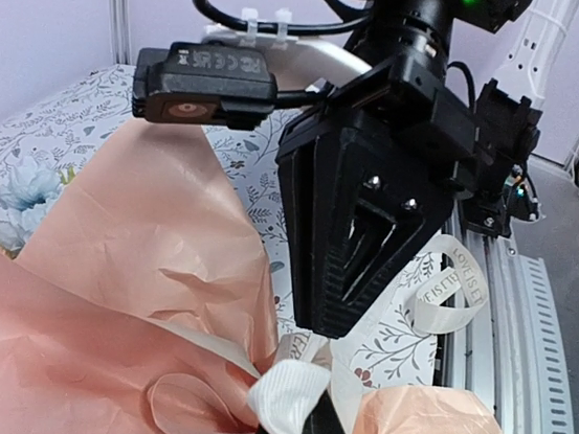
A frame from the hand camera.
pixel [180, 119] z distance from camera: 13.6 cm.
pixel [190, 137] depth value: 19.3 cm.
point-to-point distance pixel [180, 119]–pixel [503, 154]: 37.9 cm.
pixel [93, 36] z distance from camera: 63.4 cm.
